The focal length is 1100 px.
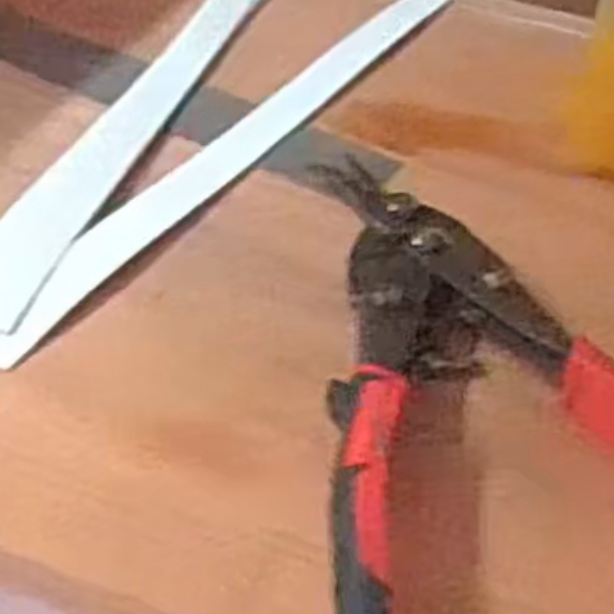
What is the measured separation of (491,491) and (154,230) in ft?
0.55

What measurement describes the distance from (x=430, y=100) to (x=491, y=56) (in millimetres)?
57

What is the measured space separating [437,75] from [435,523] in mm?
255

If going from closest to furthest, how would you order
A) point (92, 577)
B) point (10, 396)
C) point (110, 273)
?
point (92, 577)
point (10, 396)
point (110, 273)

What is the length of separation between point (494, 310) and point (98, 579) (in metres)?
0.15

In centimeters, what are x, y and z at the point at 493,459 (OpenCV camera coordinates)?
(6.0, 4.8, 35.6)

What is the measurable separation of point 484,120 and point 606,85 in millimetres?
71

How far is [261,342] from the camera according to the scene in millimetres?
393

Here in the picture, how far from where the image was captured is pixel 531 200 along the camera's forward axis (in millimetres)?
467

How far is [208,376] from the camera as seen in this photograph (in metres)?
0.38

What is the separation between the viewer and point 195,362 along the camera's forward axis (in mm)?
387

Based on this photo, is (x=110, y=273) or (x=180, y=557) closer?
(x=180, y=557)

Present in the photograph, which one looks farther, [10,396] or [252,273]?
[252,273]

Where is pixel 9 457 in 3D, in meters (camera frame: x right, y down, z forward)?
(-0.090, 0.045, 0.356)

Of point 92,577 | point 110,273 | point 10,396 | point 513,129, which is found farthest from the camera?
point 513,129

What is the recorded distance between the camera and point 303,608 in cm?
31.9

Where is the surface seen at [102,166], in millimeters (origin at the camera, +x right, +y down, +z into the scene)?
(-83, -58, 457)

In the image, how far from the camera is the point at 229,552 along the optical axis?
33.4cm

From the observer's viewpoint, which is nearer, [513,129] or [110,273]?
[110,273]

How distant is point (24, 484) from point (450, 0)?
0.36 m

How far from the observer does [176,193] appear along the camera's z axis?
448 millimetres

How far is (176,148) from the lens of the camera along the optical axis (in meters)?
0.47

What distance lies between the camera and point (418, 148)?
0.48 meters
